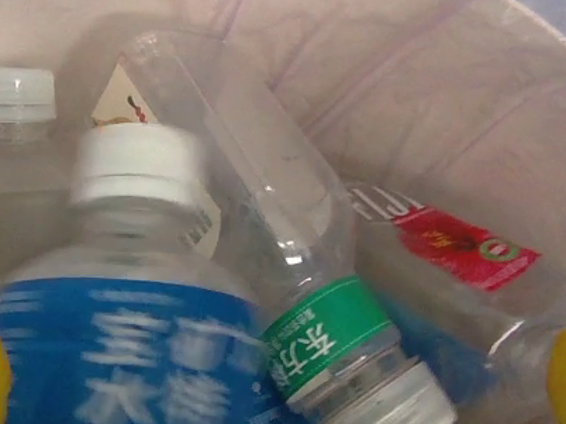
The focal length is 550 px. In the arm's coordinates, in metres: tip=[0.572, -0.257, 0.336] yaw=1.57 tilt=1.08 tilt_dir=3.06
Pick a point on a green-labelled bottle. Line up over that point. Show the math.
Green-labelled bottle: at (334, 343)
Going straight down, the gripper lands at: (248, 411)
Offset right in the picture ≈ 0.026 m
Offset up in the picture ≈ 0.023 m
Picture right, in the arm's axes = (cos(yaw), sin(yaw)) = (cos(1.57), sin(1.57)) = (0.001, 1.000)
Picture up, in the arm's axes = (-sin(yaw), cos(yaw)) = (-1.000, 0.001)
Move = offset right · picture right + offset up · picture up = 0.026 · (0.001, 1.000) + 0.023 · (-1.000, 0.001) = (-0.023, 0.026) m
Target = tip + move = (0.572, -0.257) + (-0.023, 0.026) = (0.549, -0.231) m
Length of the move = √((-0.023)² + 0.026²) = 0.035 m
Lined up before moving (within 0.02 m)? 0.035 ≥ 0.02, so no
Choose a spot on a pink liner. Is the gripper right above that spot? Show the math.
Pink liner: at (444, 2)
Going straight down, the gripper lands at: (248, 411)
Offset right in the picture ≈ 0.059 m
Offset up in the picture ≈ 0.124 m
Picture right, in the arm's axes = (cos(yaw), sin(yaw)) = (cos(1.57), sin(1.57)) = (0.001, 1.000)
Picture up, in the arm's axes = (-sin(yaw), cos(yaw)) = (-1.000, 0.001)
Move = offset right · picture right + offset up · picture up = 0.059 · (0.001, 1.000) + 0.124 · (-1.000, 0.001) = (-0.124, 0.059) m
Target = tip + move = (0.572, -0.257) + (-0.124, 0.059) = (0.448, -0.198) m
Length of the move = √((-0.124)² + 0.059²) = 0.137 m
Lined up (within 0.02 m)? 0.137 ≥ 0.02, so no
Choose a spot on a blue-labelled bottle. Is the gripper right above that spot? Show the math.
Blue-labelled bottle: at (127, 382)
Going straight down, the gripper lands at: (248, 411)
Offset right in the picture ≈ -0.026 m
Offset up in the picture ≈ 0.002 m
Picture right, in the arm's axes = (cos(yaw), sin(yaw)) = (cos(1.57), sin(1.57)) = (0.001, 1.000)
Picture up, in the arm's axes = (-sin(yaw), cos(yaw)) = (-1.000, 0.001)
Move = offset right · picture right + offset up · picture up = -0.026 · (0.001, 1.000) + 0.002 · (-1.000, 0.001) = (-0.002, -0.026) m
Target = tip + move = (0.572, -0.257) + (-0.002, -0.026) = (0.570, -0.283) m
Length of the move = √((-0.002)² + (-0.026)²) = 0.026 m
Lined up (within 0.02 m)? 0.026 ≥ 0.02, so no
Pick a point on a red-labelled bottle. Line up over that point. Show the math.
Red-labelled bottle: at (451, 242)
Going straight down, the gripper lands at: (248, 411)
Offset right in the picture ≈ 0.075 m
Offset up in the picture ≈ 0.066 m
Picture right, in the arm's axes = (cos(yaw), sin(yaw)) = (cos(1.57), sin(1.57)) = (0.001, 1.000)
Picture up, in the arm's axes = (-sin(yaw), cos(yaw)) = (-1.000, 0.001)
Move = offset right · picture right + offset up · picture up = 0.075 · (0.001, 1.000) + 0.066 · (-1.000, 0.001) = (-0.066, 0.075) m
Target = tip + move = (0.572, -0.257) + (-0.066, 0.075) = (0.506, -0.182) m
Length of the move = √((-0.066)² + 0.075²) = 0.100 m
Lined up before moving (within 0.02 m)? 0.100 ≥ 0.02, so no
